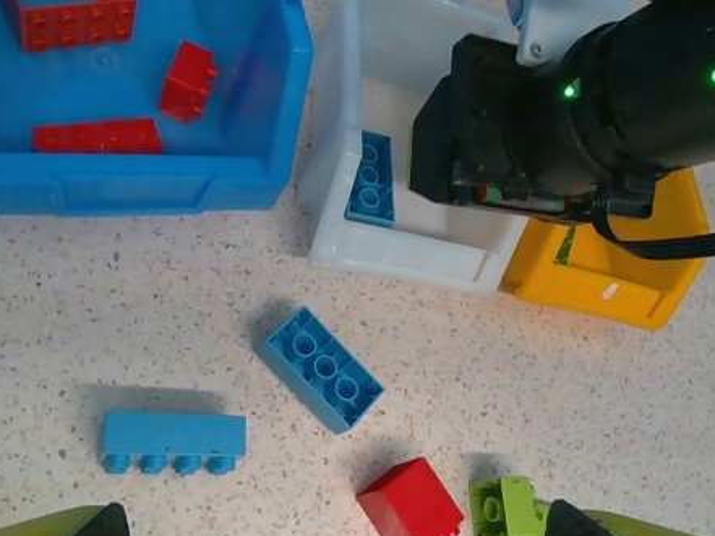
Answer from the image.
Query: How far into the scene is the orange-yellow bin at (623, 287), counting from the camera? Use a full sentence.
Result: The picture puts the orange-yellow bin at (623, 287) at a depth of 42.1 cm.
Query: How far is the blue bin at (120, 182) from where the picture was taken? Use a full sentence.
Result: Measured from the camera, the blue bin at (120, 182) is 29.4 cm away.
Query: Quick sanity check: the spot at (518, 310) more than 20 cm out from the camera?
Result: Yes
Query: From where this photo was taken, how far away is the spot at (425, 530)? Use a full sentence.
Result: The picture puts the spot at (425, 530) at a depth of 30.5 cm.
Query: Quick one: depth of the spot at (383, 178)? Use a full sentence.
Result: The distance between the lens and the spot at (383, 178) is 40.1 cm.
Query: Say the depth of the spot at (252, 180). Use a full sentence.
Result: The spot at (252, 180) lies at roughly 32.1 cm from the camera.
